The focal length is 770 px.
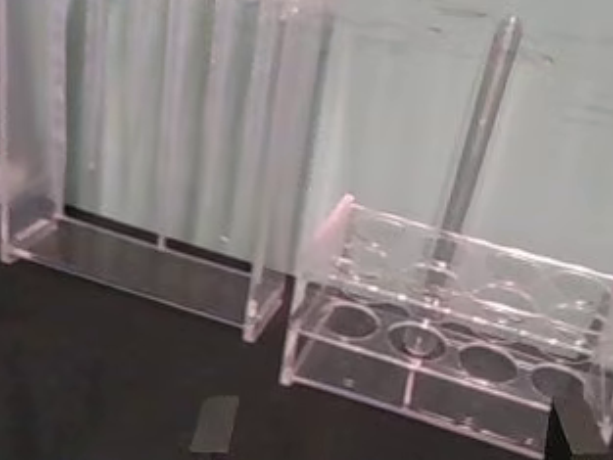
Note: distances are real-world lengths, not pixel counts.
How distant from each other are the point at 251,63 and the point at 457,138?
11.9 cm

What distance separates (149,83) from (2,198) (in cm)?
10.1

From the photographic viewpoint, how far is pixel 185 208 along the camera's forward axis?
474 mm

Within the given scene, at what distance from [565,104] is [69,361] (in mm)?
272

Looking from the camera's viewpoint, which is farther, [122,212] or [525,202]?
[122,212]

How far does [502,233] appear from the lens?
1.369ft

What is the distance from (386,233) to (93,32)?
0.200 m

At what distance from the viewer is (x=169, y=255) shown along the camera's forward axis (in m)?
0.462

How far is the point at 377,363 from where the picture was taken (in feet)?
1.297

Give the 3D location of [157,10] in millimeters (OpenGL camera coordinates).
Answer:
(-80, 119, -418)

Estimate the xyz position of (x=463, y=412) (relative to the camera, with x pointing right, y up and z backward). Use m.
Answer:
(0.077, -0.088, -0.377)

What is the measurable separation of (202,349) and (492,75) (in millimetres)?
202

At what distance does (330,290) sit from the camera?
0.428 m

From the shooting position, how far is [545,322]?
0.417 m

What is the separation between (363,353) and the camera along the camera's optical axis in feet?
1.312

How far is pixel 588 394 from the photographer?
38.3 cm

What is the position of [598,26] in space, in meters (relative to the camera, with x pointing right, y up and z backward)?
(0.139, 0.097, -0.352)

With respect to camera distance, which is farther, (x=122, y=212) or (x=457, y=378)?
(x=122, y=212)

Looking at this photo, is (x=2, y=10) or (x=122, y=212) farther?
(x=122, y=212)

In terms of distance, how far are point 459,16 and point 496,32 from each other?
20 millimetres

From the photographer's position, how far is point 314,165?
1.444 feet
